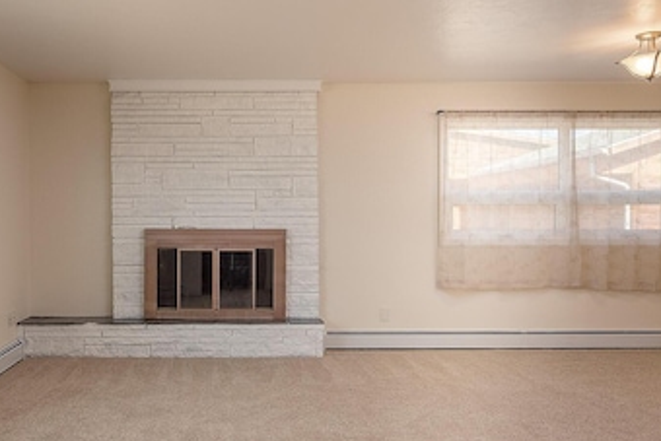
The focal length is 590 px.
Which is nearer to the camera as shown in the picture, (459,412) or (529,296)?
(459,412)

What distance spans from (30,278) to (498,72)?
461cm

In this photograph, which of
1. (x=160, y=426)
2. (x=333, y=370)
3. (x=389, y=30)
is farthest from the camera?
(x=333, y=370)

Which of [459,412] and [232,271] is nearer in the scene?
[459,412]

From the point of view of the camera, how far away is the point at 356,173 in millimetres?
5578

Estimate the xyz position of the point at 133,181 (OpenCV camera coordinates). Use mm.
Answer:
(-1785, -349, 5367)

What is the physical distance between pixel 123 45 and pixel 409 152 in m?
2.65

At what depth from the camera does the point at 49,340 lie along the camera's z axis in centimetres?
508

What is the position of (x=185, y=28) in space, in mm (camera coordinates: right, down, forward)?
(-945, -1254, 3887)

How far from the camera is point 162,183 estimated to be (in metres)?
5.38

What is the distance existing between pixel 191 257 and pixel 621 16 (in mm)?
3810

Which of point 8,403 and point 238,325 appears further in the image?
point 238,325

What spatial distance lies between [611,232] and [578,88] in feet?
4.52

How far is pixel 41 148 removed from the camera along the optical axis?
5.48 metres

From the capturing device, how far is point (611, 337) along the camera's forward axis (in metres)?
5.55

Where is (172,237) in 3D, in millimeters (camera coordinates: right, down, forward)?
(-1413, 158, 5287)

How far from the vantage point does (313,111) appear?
542 cm

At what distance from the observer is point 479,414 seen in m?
3.59

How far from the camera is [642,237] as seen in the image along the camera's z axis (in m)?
5.50

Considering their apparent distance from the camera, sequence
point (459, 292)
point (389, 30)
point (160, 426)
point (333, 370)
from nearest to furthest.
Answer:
1. point (160, 426)
2. point (389, 30)
3. point (333, 370)
4. point (459, 292)

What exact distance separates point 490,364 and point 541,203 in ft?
5.22

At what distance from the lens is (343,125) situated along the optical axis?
5579mm

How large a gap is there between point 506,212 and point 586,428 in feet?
8.21
